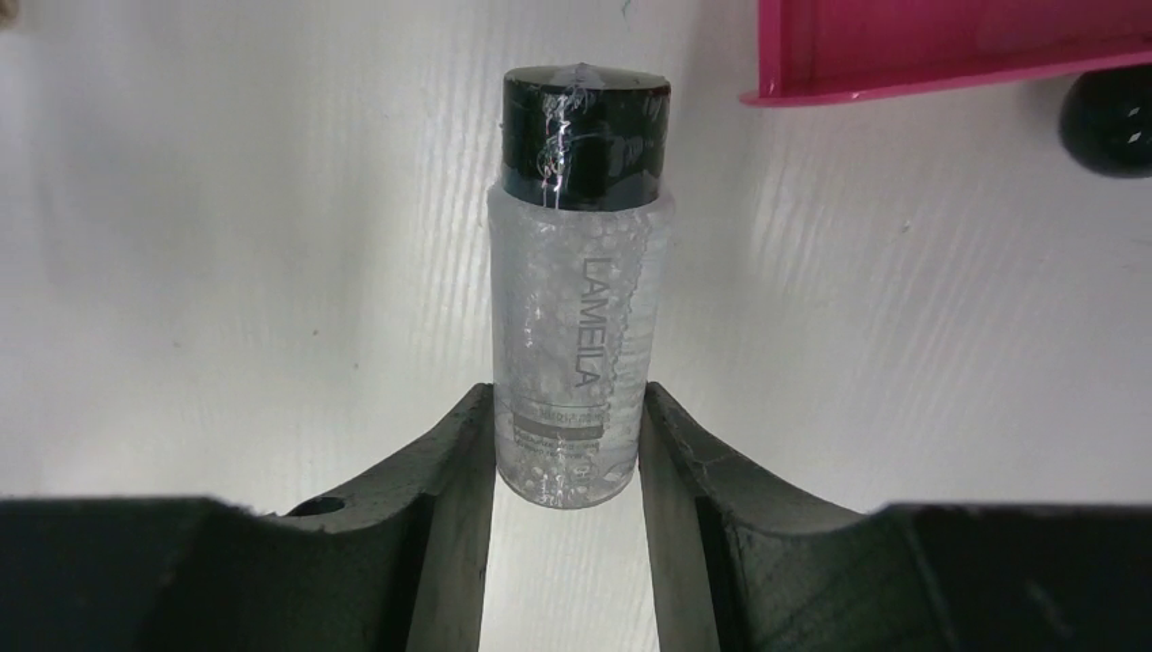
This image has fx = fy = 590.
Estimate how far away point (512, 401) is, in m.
0.120
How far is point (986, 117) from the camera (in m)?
0.160
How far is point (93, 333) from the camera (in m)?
0.256
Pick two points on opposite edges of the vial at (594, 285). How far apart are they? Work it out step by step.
True size ≈ 3.2 cm
Edge pixels: (492, 289), (659, 283)
Size in pixels = √((659 - 492)² + (289 - 283)²) = 167 px
